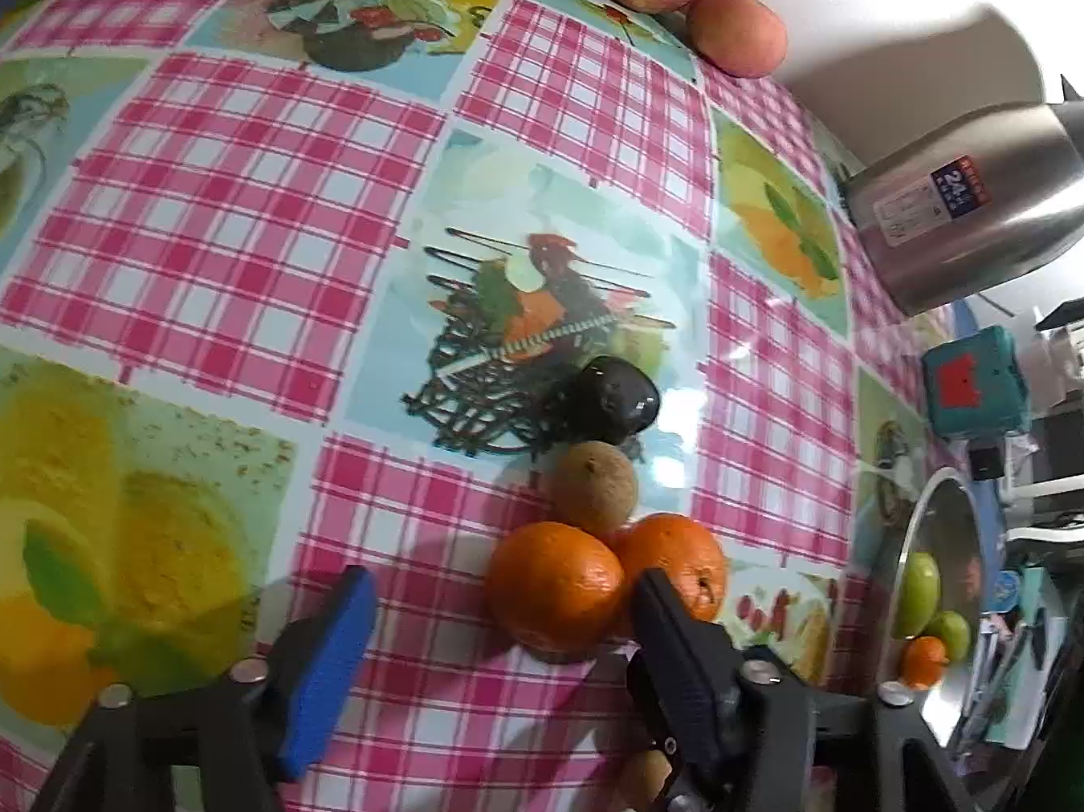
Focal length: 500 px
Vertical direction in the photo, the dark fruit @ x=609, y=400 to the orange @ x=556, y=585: down.
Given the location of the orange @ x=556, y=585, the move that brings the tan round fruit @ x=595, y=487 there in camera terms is 1.3 centimeters to the left, 2.1 centimeters down and 2.1 centimeters back.
